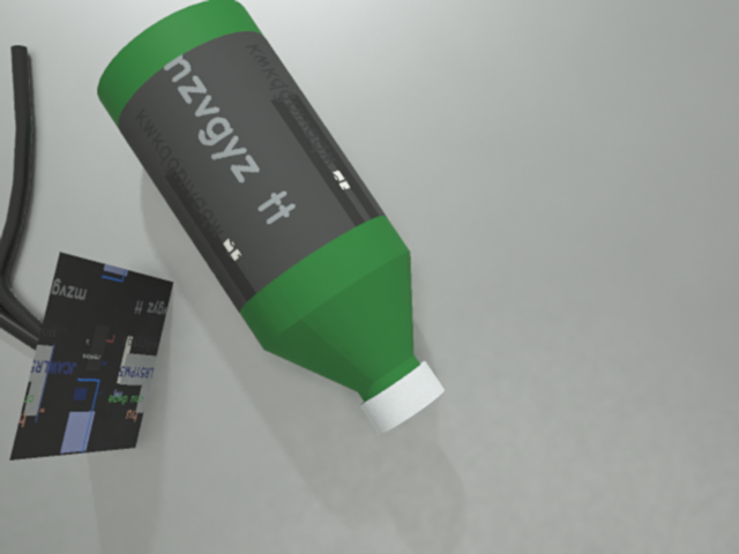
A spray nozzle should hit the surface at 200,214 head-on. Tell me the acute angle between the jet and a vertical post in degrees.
45°
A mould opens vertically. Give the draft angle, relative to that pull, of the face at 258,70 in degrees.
48°
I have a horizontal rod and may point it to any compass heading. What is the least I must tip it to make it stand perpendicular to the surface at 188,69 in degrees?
88°
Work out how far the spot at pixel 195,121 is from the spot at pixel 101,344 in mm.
91 millimetres
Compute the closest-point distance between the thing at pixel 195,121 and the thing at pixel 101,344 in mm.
25 millimetres
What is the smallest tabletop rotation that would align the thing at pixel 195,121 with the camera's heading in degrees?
33°
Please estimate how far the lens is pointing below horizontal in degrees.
85°
